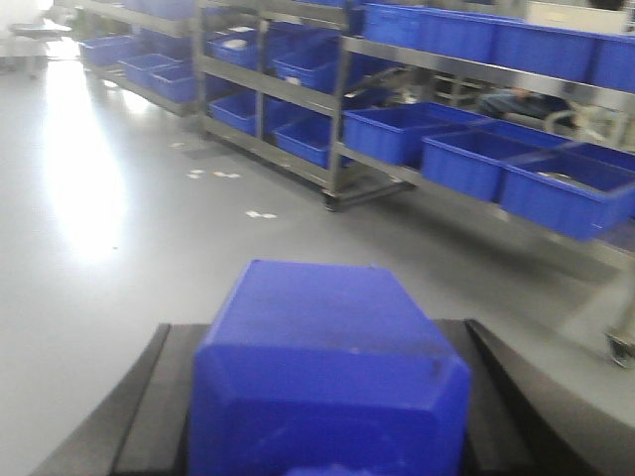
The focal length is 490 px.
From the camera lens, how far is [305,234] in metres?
2.366

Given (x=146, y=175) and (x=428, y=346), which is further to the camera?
(x=146, y=175)

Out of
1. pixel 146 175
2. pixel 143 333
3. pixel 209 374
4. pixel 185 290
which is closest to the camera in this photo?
pixel 209 374

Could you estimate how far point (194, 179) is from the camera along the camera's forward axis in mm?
2828

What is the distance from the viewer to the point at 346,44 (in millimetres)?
2309

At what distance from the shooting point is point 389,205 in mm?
2748

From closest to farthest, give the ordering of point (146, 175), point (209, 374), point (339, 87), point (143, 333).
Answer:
1. point (209, 374)
2. point (143, 333)
3. point (339, 87)
4. point (146, 175)

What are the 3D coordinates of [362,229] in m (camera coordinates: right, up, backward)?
(0.225, -0.041, -2.461)

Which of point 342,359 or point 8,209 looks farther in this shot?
point 8,209

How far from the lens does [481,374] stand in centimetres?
9.9

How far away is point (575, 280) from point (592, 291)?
88mm

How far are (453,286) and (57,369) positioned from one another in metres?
1.489

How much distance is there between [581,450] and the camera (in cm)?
7.1

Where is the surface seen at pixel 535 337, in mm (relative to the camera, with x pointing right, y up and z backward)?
(799, -428, -1820)

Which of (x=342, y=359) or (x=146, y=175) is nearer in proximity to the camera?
(x=342, y=359)

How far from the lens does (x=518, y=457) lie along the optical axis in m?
0.081

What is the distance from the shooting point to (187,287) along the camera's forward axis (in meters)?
1.903

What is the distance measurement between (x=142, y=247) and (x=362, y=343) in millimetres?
2176

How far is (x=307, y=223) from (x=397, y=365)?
7.863ft

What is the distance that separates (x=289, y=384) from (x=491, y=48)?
2.046m

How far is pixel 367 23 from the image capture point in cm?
224.5

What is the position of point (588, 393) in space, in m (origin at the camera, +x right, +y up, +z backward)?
(0.868, -0.552, -1.588)

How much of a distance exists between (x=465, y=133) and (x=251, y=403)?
2299mm
